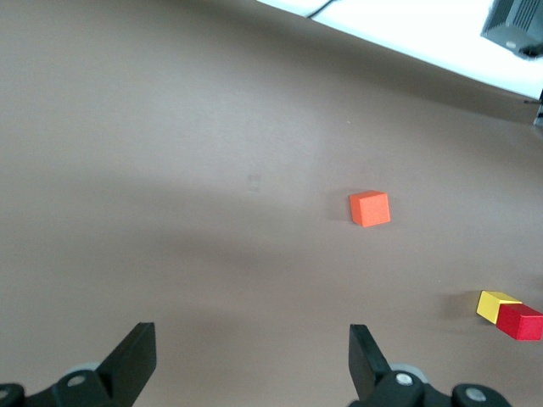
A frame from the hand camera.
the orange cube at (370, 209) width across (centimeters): 6.6
